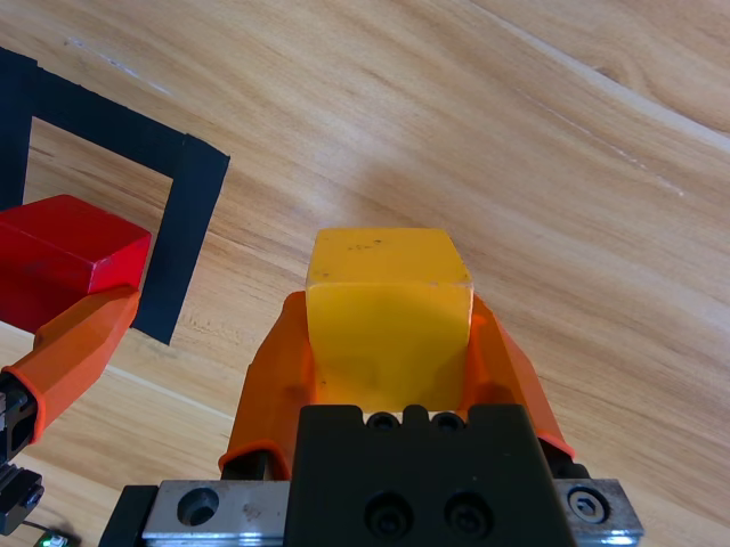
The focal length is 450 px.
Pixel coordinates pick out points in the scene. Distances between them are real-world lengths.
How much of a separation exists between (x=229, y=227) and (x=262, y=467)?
0.13m

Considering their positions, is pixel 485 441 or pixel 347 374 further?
pixel 347 374

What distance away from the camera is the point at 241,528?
7.4cm

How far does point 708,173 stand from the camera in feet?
0.55

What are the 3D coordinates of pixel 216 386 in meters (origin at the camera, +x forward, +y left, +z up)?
(0.233, 0.078, -0.054)

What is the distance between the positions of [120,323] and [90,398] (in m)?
0.11

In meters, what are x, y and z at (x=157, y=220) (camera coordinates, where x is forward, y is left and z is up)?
(0.198, 0.092, 0.028)

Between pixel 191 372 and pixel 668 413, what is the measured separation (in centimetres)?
23.8

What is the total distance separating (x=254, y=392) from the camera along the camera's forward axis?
0.333 feet

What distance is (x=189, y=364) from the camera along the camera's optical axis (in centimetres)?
22.8

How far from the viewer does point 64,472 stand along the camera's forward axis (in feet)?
0.89

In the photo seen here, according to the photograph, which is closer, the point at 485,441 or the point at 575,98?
the point at 485,441

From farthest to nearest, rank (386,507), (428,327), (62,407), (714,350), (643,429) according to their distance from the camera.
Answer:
(643,429) > (714,350) > (62,407) > (428,327) > (386,507)

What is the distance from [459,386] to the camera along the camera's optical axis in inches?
4.92

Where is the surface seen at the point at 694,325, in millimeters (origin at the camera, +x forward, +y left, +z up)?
(194, -144, -19)

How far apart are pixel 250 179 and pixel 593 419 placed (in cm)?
19.8

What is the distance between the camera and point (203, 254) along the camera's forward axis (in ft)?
0.66

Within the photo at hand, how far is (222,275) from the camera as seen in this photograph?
20.6cm

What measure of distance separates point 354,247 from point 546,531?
86mm

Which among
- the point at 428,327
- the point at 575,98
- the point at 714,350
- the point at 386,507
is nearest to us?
the point at 386,507

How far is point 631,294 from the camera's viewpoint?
0.626 ft

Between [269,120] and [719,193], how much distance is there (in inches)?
6.96

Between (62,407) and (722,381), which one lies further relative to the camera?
(722,381)
